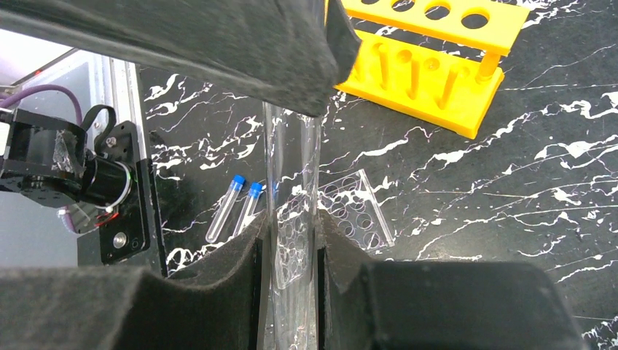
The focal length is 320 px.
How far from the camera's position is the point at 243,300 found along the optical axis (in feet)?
0.227

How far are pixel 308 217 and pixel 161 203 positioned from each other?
1.130ft

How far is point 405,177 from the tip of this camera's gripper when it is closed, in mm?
208

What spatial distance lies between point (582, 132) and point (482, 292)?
35.7cm

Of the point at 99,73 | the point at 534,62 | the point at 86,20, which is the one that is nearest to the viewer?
the point at 86,20

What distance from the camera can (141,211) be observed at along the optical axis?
40.5 centimetres

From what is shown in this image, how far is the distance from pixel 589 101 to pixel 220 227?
1.312ft

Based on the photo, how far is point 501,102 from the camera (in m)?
0.321

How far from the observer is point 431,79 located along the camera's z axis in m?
0.334

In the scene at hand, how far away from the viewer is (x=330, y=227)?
11.3 cm

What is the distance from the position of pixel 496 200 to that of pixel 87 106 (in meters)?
0.594

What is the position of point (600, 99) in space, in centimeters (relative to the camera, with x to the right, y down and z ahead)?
(27.5, -7.4, 29.6)

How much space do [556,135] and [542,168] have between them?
1.41 inches

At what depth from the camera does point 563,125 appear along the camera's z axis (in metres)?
0.298

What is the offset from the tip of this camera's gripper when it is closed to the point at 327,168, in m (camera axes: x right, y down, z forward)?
(0.028, -0.029, 0.206)

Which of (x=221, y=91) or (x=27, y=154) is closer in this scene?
(x=27, y=154)

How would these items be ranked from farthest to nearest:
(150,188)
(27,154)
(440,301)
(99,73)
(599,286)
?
(99,73), (150,188), (27,154), (599,286), (440,301)

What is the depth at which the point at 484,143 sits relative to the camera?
0.314 metres

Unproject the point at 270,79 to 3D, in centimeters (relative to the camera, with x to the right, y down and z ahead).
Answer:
(-0.9, -2.3, 7.3)

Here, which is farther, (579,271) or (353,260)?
(579,271)

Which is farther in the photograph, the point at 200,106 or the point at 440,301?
the point at 200,106

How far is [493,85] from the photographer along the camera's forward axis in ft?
1.026

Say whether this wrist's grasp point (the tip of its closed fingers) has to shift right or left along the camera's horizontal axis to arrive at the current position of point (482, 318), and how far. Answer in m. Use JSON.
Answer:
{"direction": "right", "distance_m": 0.024}

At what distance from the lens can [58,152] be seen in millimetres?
317

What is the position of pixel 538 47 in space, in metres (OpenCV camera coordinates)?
(0.239, -0.137, 0.326)

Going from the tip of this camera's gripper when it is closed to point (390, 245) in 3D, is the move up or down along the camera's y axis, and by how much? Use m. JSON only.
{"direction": "down", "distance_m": 0.048}

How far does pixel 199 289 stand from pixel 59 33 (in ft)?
0.199
